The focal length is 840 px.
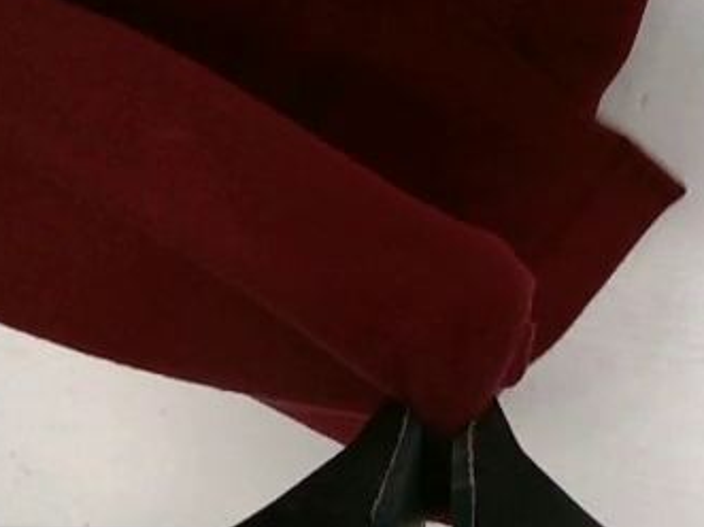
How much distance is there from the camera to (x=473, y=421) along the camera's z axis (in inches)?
4.56

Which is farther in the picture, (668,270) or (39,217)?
(668,270)

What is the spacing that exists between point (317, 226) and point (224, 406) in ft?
0.64

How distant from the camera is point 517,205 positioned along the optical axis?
0.810 feet

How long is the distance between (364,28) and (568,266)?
93 mm

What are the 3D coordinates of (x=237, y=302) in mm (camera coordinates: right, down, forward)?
(-19, 7, 147)

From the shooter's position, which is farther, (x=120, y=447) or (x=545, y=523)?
(x=120, y=447)

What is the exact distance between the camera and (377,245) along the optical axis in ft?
0.43

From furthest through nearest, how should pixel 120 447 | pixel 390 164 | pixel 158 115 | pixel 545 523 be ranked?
pixel 120 447, pixel 390 164, pixel 158 115, pixel 545 523

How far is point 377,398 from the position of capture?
0.14 metres

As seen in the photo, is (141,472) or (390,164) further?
(141,472)

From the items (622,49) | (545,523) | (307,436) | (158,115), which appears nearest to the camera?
(545,523)

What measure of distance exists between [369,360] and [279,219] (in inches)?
1.05

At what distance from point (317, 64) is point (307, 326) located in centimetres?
13.5

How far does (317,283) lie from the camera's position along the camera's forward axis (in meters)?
0.13

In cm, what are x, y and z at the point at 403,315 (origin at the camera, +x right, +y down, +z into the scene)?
(0.8, 0.8, 12.8)

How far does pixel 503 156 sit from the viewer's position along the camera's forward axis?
243 mm

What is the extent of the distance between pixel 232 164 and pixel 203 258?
0.63 inches

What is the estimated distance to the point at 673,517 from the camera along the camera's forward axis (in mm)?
270

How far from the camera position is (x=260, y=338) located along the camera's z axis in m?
0.15

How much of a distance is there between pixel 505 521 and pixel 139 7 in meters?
0.23

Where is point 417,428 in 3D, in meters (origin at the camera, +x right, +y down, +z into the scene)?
(0.009, 0.023, 0.116)

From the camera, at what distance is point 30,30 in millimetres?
151
